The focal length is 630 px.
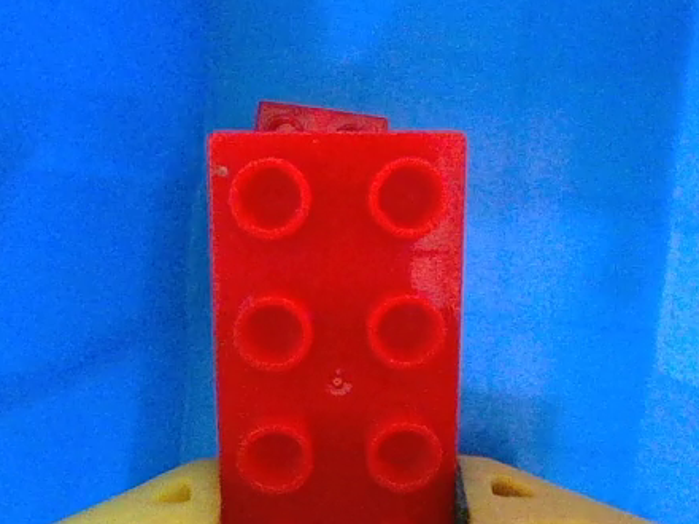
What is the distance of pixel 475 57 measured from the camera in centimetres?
16.2

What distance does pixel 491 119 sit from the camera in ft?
0.537

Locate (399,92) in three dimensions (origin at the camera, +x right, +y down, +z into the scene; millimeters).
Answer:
(13, -44, 164)

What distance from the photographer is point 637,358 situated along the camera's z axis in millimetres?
166

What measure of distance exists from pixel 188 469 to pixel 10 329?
3.6 cm

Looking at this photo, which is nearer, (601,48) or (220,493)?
(220,493)

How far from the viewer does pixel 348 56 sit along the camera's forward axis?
6.46 inches

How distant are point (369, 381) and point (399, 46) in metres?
0.113

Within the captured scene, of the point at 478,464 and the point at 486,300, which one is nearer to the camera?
the point at 478,464

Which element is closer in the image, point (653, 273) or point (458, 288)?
point (458, 288)

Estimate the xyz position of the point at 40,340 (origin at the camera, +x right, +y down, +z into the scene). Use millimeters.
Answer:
(-52, 13, 103)

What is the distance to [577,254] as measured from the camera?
0.166 meters

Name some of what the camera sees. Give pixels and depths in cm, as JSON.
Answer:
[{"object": "red brick", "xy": [337, 356], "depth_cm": 7.5}]

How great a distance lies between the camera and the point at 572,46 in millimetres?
160

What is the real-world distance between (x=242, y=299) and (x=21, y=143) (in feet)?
0.156

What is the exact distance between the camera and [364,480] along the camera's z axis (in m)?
0.077

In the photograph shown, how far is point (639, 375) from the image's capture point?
0.547 ft
